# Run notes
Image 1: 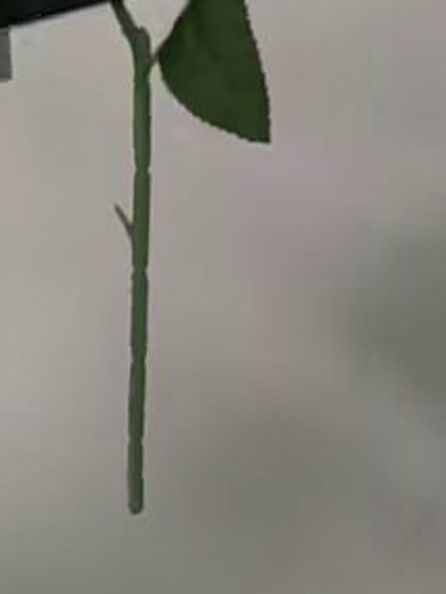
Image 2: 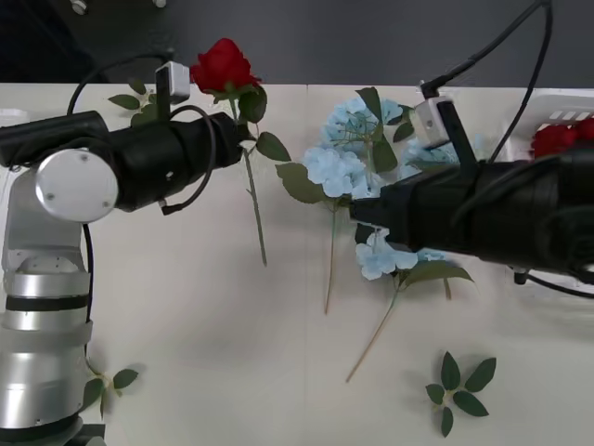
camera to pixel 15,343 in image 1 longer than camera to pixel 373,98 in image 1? Yes
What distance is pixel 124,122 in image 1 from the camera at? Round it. Roughly 21 inches
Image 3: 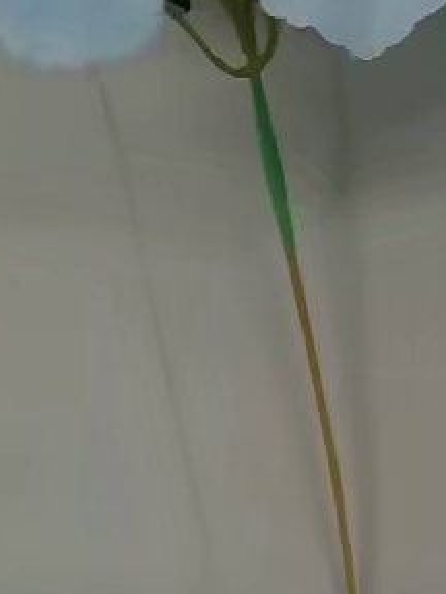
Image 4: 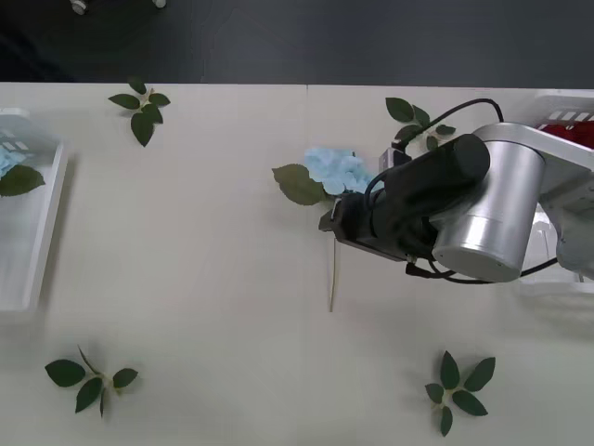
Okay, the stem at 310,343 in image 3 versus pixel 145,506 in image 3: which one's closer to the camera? The stem at 310,343 in image 3
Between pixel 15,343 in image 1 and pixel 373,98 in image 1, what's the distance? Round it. Roughly 10 inches
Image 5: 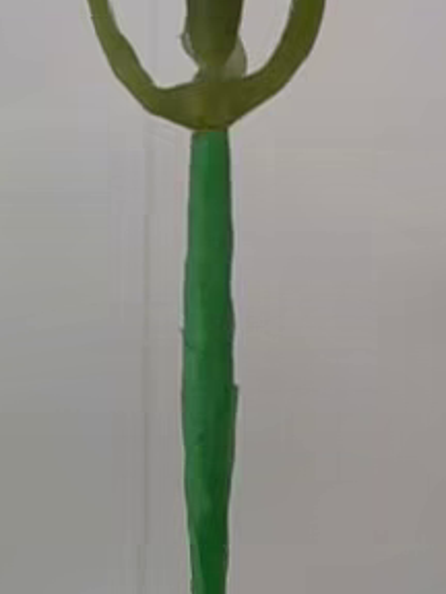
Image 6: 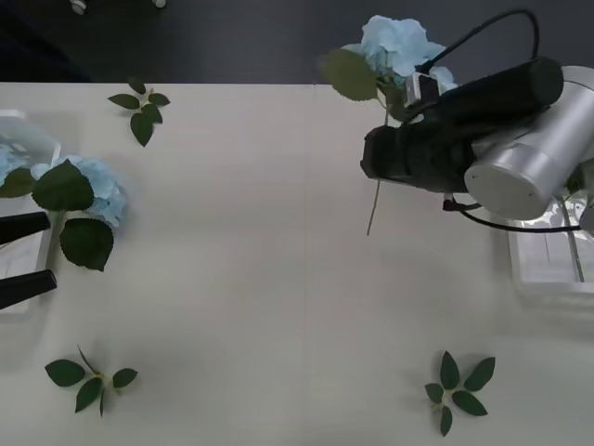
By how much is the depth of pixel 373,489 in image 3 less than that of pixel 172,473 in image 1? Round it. 7 inches
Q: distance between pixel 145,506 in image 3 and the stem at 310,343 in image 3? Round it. Roughly 3 inches
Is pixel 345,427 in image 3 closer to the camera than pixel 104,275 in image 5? Yes
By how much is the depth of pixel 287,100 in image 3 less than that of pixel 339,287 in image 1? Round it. 8 inches
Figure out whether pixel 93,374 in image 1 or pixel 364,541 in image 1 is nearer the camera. Pixel 364,541 in image 1
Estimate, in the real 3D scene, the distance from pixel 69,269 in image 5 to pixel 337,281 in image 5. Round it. Roughly 4 inches
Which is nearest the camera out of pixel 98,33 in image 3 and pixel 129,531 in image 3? Pixel 98,33 in image 3
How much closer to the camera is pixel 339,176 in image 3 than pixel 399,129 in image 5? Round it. 2 inches
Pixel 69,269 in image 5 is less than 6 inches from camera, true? No
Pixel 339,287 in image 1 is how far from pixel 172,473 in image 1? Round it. Roughly 5 inches
